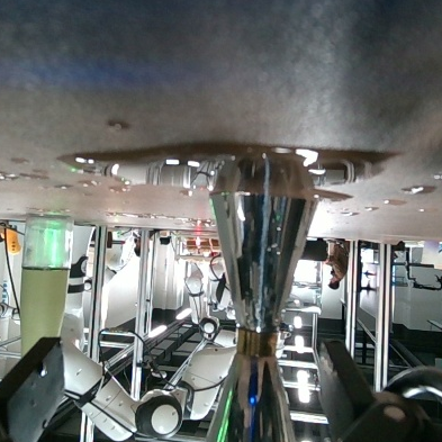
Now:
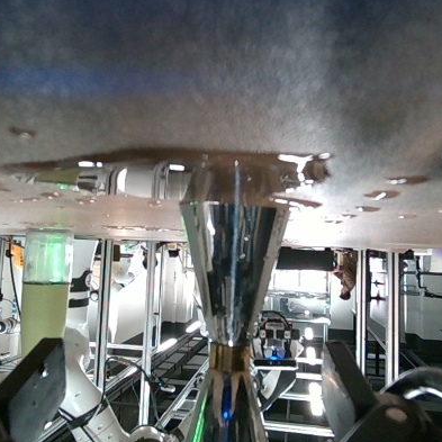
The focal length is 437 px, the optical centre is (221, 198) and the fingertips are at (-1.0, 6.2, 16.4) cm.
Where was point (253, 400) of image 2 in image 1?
[280, 385]
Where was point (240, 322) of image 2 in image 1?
[269, 309]
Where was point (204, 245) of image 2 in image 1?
[234, 233]
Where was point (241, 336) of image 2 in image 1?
[268, 323]
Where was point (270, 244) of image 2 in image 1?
[299, 234]
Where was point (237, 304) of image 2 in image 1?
[267, 291]
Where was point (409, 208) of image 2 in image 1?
[435, 202]
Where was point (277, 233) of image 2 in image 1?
[306, 223]
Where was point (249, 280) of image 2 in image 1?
[277, 268]
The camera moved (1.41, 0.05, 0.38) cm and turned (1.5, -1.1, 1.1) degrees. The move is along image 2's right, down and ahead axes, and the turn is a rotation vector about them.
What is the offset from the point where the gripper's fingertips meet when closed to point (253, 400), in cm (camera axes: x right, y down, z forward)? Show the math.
In image 1: (280, 385)
Lens distortion: small
Without the rotation = (280, 385) rotated by (-1.5, 1.1, -1.1) degrees = (293, 398)
Shift in x = 293 - 253 = 40 px
Pixels from centre = 293 - 221 = 72 px
Depth = (focal length * move right - pixels from centre * move ahead) / shift = (437 * 1.41 - 72 * 0.38) / 40 = (616.17 - 27.36) / 40 = 588.81 / 40 = 14.7 cm
Right of the camera = (x - centre x) * depth / focal length = (253 - 221) * 14.7 / 437 = 1.1 cm
Down from the camera = (y - centre y) * depth / focal length = (400 - 198) * 14.7 / 437 = 6.8 cm
From the fingertips = (right, down, depth) - fingertips = (1.1, 6.8, 14.7) - (-1.0, 6.2, 16.4) = (2.1, 0.6, -1.7) cm
Is that point where the fingertips would close? maybe
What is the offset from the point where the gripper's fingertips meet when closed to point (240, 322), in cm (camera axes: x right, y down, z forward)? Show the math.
In image 1: (269, 309)
Lens distortion: small
Without the rotation = (269, 309) rotated by (-1.5, 1.1, -1.1) degrees = (280, 321)
Shift in x = 280 - 240 = 40 px
Pixels from centre = 280 - 221 = 59 px
Depth = (focal length * move right - pixels from centre * move ahead) / shift = (437 * 1.41 - 59 * 0.38) / 40 = (616.17 - 22.42) / 40 = 593.75 / 40 = 14.8 cm
Right of the camera = (x - centre x) * depth / focal length = (240 - 221) * 14.8 / 437 = 0.6 cm
Down from the camera = (y - centre y) * depth / focal length = (322 - 198) * 14.8 / 437 = 4.2 cm
From the fingertips = (right, down, depth) - fingertips = (0.6, 4.2, 14.8) - (-1.0, 6.2, 16.4) = (1.6, -2.0, -1.6) cm
Is that point where the fingertips would close? no
